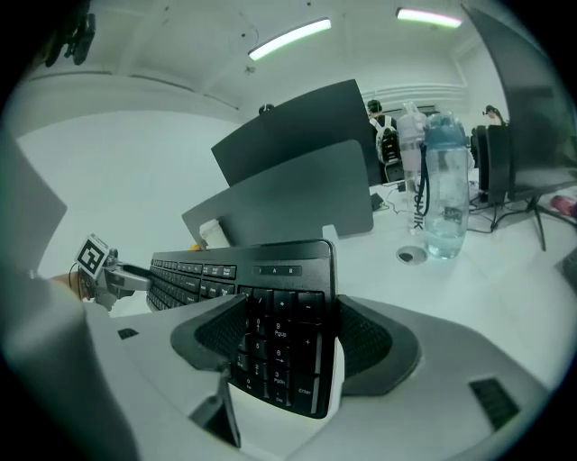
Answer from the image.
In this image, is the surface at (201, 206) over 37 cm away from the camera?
yes
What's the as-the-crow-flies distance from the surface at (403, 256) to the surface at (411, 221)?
~10.5 cm
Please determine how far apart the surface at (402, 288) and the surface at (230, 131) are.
Roughly 314.1 cm.
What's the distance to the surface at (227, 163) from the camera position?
Looks like 53.0 cm.
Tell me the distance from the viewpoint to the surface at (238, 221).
Estimated at 48.1 cm.
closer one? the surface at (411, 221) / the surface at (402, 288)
The surface at (402, 288) sits closer.
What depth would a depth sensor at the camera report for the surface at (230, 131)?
It's roughly 216.9 cm from the lens.
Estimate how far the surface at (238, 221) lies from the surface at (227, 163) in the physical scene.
Just about 27.6 cm.
